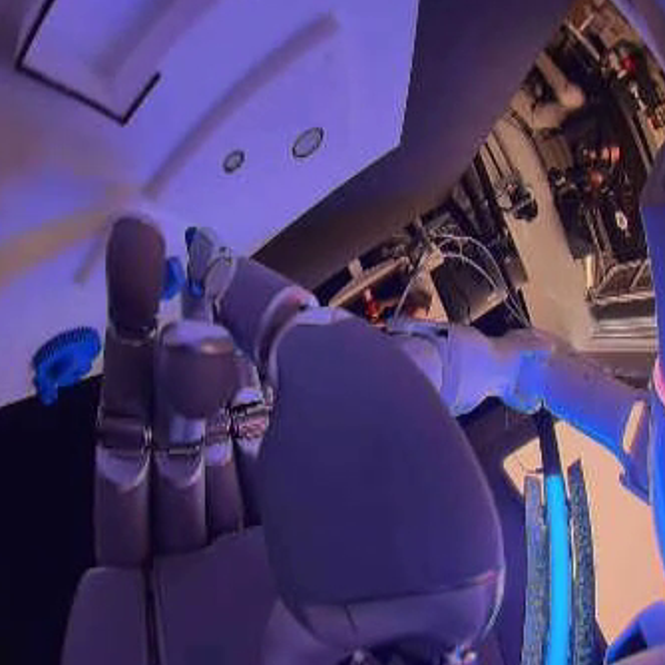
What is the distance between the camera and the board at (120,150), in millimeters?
79 mm
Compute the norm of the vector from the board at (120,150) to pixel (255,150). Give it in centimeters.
7.3 cm
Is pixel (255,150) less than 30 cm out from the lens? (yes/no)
Yes
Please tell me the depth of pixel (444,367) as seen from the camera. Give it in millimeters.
336 mm
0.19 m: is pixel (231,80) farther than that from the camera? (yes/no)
No
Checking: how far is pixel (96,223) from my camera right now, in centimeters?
9.6 cm
